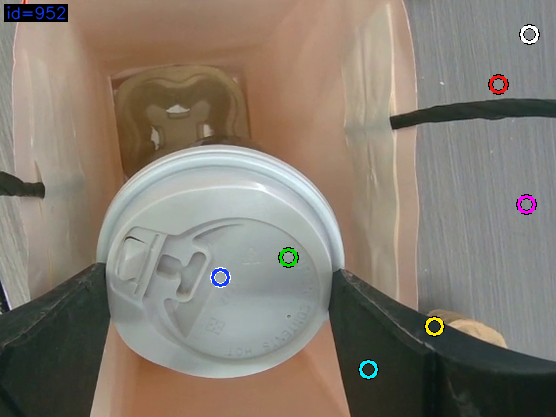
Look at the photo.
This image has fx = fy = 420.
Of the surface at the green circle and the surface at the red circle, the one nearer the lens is the surface at the green circle.
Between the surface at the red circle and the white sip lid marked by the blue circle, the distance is 21 in.
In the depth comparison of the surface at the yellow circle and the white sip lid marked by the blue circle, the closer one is the surface at the yellow circle.
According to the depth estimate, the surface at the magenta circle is 23 in from the camera.
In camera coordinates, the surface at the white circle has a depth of 22 in.
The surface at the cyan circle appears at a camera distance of 4 in.
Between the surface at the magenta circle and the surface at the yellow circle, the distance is 22 in.
